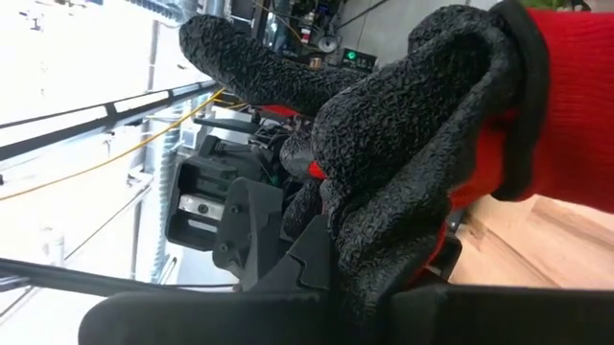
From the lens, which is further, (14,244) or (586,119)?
(14,244)

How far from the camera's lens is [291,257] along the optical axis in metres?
0.071

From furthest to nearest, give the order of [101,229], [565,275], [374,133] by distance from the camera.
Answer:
[101,229]
[565,275]
[374,133]

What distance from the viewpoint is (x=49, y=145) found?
1.610 m

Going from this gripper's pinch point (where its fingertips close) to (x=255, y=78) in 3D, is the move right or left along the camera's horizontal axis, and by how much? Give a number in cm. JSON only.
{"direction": "left", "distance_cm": 2.6}

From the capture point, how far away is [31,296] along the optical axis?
112.50 inches

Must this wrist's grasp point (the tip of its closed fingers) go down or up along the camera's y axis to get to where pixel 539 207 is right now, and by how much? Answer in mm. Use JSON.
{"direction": "down", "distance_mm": 31}

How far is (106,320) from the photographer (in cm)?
3.5

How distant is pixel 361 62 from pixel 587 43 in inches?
188.90

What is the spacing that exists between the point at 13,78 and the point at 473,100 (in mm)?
3079

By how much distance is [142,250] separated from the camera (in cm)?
464.6

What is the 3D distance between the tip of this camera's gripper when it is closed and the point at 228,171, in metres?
0.104

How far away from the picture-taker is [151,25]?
401.9cm

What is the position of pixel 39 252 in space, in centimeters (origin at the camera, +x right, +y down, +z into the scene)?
(-240.8, 71.5, 279.8)

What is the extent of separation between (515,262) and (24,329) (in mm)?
3871

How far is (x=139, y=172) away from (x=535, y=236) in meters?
5.083

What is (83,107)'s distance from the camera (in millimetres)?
2024

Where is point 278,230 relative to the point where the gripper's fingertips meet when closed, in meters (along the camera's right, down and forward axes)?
(-0.023, 0.009, 0.045)

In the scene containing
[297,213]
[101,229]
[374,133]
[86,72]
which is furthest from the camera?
[101,229]

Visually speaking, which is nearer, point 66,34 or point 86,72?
point 66,34

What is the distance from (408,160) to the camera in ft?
0.271

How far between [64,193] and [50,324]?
4.241ft

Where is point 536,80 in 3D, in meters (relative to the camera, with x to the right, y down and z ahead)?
(0.062, -0.025, 0.081)

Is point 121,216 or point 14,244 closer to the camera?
point 14,244

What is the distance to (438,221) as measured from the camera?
7.5 centimetres

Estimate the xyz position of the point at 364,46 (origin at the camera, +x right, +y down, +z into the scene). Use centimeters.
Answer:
(103.2, -219.6, 530.9)

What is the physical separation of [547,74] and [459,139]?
32 mm
